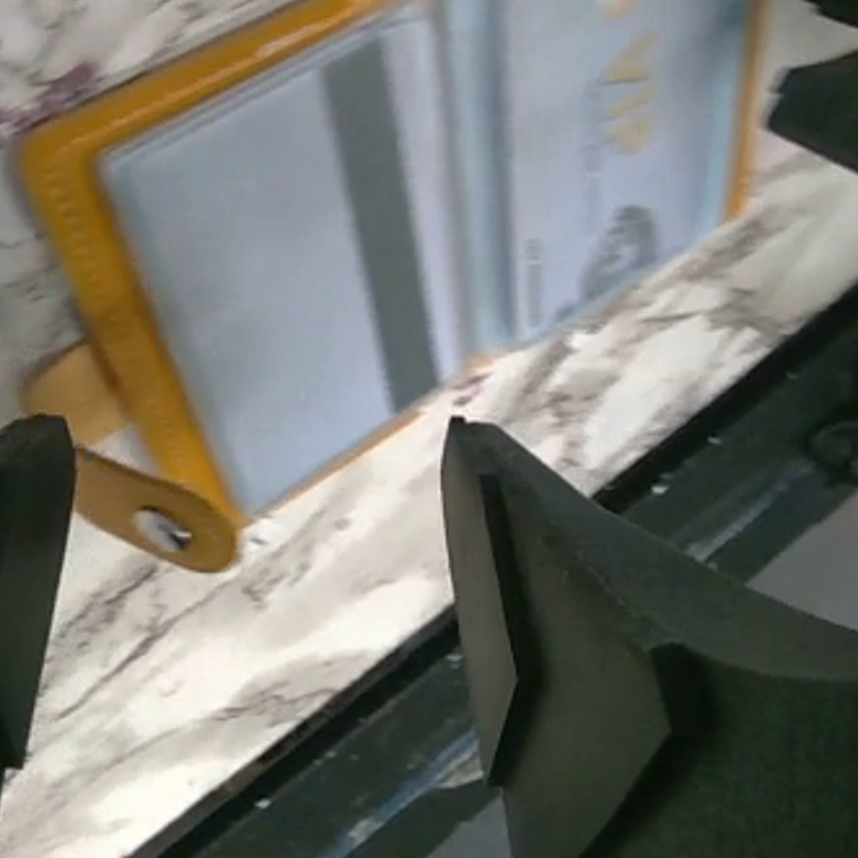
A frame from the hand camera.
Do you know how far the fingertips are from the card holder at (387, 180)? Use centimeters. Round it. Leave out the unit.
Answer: 6
